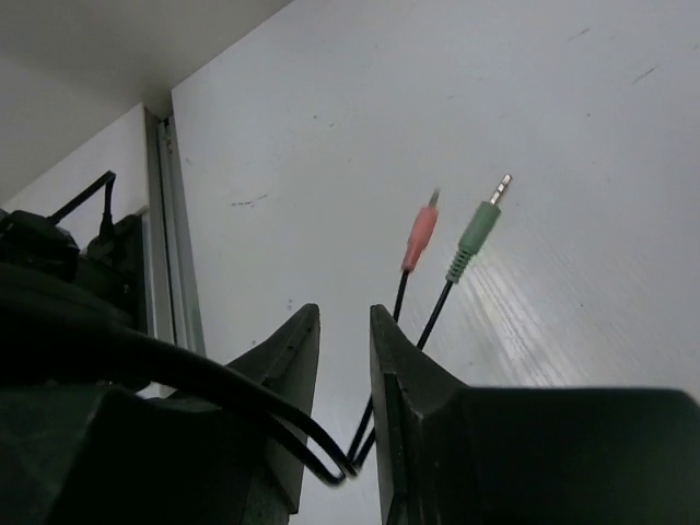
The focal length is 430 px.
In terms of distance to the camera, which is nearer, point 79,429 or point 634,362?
point 79,429

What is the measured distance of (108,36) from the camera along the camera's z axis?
0.485 meters

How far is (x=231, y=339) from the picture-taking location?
34.0 centimetres

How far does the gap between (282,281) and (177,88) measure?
0.366 meters

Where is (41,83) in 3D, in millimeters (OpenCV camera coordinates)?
(-377, -208, 502)

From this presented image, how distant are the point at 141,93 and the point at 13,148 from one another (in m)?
0.183

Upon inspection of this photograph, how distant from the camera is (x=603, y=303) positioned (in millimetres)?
237

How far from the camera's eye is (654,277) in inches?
9.14

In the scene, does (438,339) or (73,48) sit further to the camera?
(73,48)

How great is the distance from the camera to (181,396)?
2.75 inches

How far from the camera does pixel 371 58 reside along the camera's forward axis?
1.357 feet

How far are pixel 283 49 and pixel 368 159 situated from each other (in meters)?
0.220

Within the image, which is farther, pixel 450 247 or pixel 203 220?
pixel 203 220

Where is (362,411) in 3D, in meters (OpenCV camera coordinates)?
(0.002, 0.096, 0.269)

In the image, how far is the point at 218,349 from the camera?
34.1 centimetres

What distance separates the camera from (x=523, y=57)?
1.099 ft

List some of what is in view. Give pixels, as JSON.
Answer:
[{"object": "pink plug", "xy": [416, 235]}, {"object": "thin black cable", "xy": [360, 430]}]

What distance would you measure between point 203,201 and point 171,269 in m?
0.074
